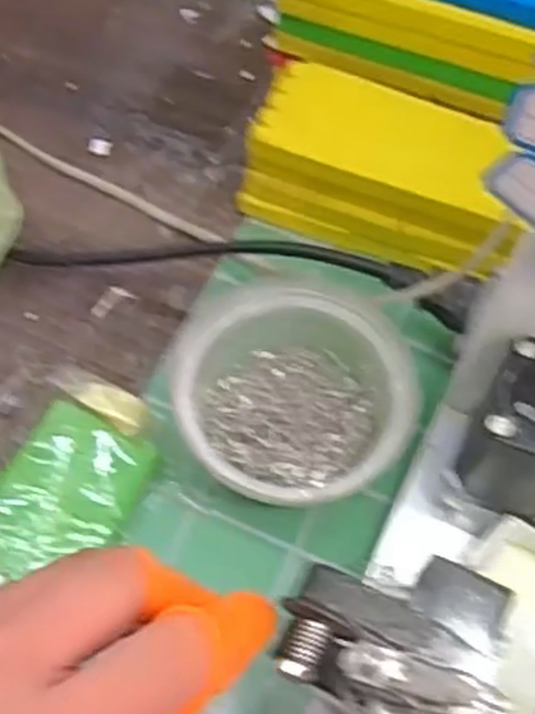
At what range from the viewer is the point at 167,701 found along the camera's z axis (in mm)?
217

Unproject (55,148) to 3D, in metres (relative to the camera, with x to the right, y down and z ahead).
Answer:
(-0.118, -0.115, 0.470)

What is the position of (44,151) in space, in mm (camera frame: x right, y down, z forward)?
(-124, -113, 468)

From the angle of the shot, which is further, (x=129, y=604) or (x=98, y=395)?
(x=98, y=395)

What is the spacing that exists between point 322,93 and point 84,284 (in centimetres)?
15.0

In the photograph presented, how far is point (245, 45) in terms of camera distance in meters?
0.518

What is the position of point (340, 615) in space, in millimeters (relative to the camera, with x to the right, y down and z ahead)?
(19, 70, 238)

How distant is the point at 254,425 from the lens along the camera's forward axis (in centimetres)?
38.6

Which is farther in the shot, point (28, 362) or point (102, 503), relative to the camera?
point (28, 362)

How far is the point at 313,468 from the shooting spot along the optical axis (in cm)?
37.5

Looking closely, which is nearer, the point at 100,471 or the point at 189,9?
the point at 100,471

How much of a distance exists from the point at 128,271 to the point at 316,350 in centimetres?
10.9

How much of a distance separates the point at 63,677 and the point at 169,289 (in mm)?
261

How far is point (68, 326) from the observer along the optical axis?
42.2 centimetres

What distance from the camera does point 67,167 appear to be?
467mm

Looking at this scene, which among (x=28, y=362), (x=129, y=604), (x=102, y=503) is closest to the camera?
(x=129, y=604)

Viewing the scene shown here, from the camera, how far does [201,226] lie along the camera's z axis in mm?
457

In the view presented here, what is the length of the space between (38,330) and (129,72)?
0.175 metres

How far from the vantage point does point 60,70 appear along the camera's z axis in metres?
0.503

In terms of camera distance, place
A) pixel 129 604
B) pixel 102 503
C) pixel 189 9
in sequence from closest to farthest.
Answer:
1. pixel 129 604
2. pixel 102 503
3. pixel 189 9

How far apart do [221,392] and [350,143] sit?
13.5cm

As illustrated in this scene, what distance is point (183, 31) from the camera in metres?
0.521

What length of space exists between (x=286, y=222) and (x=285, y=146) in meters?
0.045
